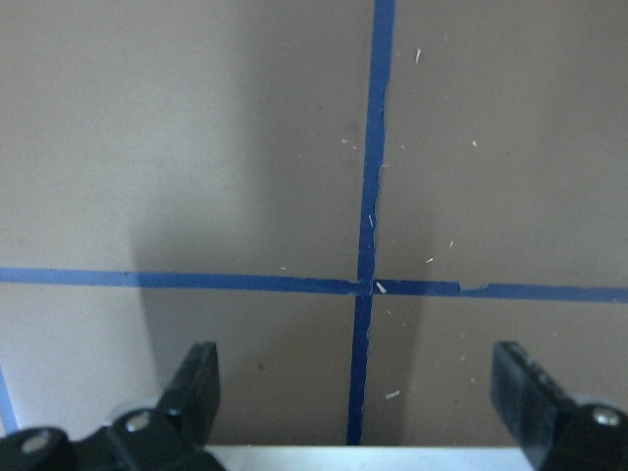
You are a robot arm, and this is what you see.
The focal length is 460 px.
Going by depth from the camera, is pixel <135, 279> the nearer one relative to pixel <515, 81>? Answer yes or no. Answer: no
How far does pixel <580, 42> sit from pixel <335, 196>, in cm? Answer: ~13.9 cm
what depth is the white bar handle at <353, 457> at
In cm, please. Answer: ~24.5 cm
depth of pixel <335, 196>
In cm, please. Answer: ~24.9 cm
